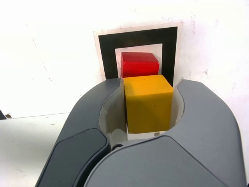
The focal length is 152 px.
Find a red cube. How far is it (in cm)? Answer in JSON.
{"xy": [139, 64], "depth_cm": 16.7}
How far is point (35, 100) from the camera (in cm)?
22.8
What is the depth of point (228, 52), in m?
0.21
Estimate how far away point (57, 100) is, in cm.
23.0
